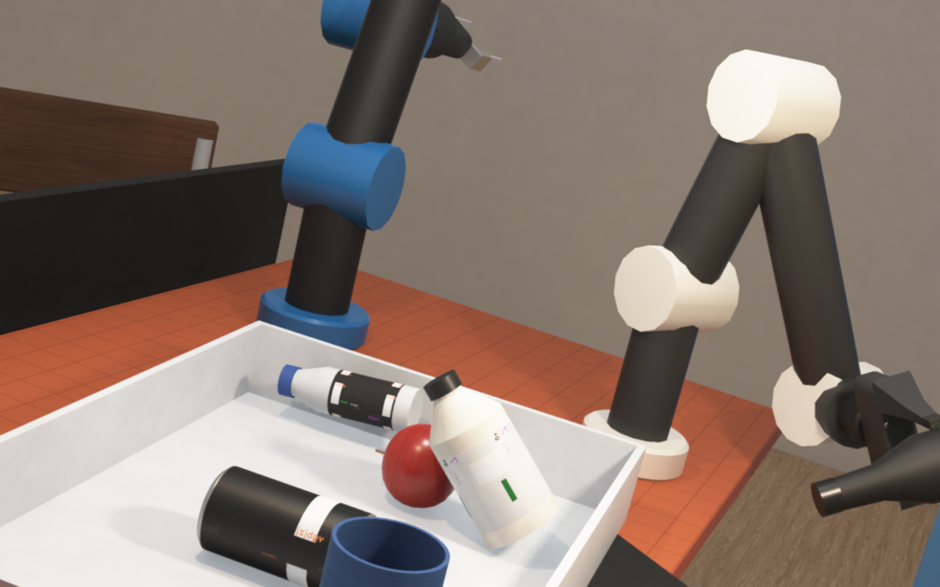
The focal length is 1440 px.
Question: Is the spot at (624, 164) farther from the camera than the can at (270, 524)?
Answer: yes

Question: i need the depth for the bottle at (487, 463)
I need it in m. Round it. Reply in plain English.
Answer: Maybe 1.2 meters.

Question: What is the distance between the camera and the spot at (254, 331), in m? Round it. Reply in plain English.
Answer: Depth: 1.4 meters.

